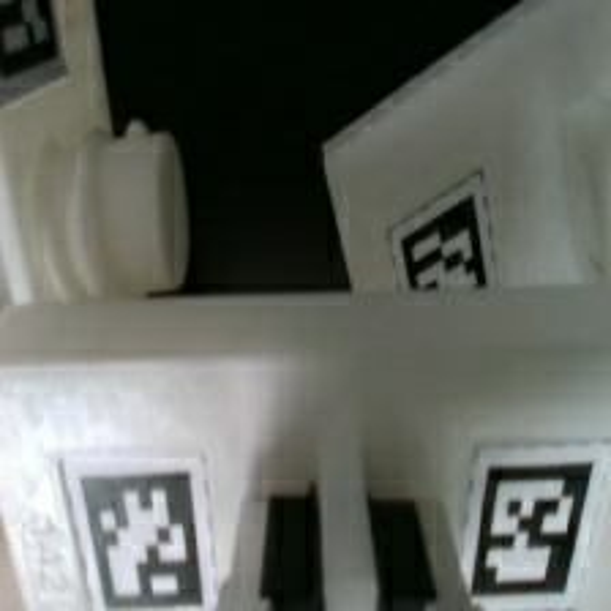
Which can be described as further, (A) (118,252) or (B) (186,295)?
(B) (186,295)

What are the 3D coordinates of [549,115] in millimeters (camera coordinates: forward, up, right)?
(109, 26, 60)

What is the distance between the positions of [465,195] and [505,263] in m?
0.02

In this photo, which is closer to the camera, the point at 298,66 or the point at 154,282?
the point at 154,282

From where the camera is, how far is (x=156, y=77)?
119mm

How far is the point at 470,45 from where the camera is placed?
11.1 cm

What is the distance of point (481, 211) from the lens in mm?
115

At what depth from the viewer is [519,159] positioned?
11.1 cm

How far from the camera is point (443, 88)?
109 millimetres

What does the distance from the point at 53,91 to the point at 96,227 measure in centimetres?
2.2

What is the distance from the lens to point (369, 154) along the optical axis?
0.11 m

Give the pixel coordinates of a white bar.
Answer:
[246, 410]

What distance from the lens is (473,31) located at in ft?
0.38

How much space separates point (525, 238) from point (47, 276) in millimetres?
114

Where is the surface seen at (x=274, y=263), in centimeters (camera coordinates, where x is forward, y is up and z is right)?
(13.1, 0.6, -1.1)

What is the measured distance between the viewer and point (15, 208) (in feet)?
0.26

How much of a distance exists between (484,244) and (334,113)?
0.05 meters

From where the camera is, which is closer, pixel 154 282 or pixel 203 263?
pixel 154 282
